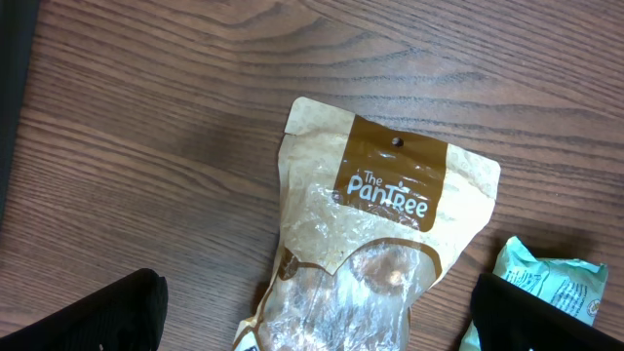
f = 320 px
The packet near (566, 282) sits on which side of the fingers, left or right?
Right.
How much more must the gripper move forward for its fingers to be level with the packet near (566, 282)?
Approximately 92 mm.
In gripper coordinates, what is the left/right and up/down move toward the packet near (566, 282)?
176 mm to the right / 89 mm down.
